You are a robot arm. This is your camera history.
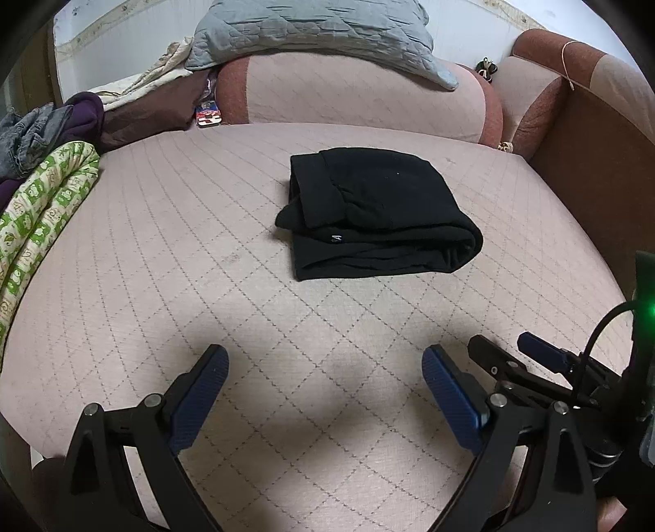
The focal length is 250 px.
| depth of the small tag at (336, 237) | 220 mm |
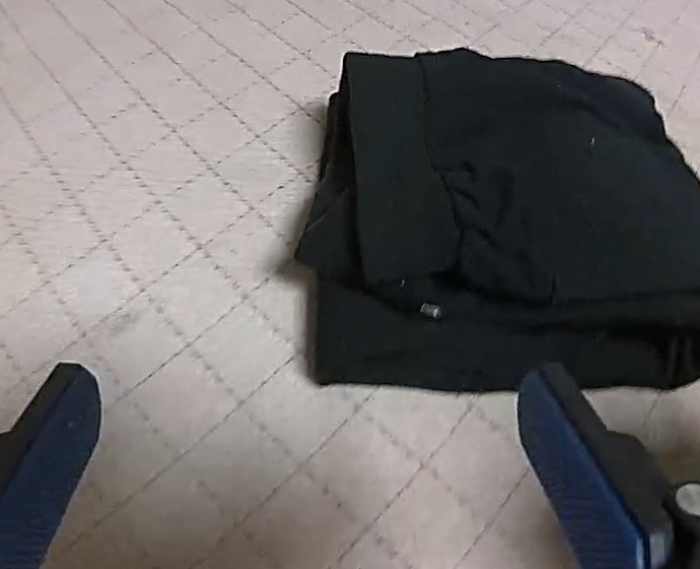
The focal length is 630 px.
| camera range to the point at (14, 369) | 240 mm |
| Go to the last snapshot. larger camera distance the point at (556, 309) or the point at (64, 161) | the point at (64, 161) |
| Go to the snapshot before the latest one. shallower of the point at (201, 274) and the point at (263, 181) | the point at (201, 274) |
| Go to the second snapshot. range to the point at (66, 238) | 281 mm |
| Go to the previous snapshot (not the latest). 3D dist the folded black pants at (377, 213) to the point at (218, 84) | 593 mm |
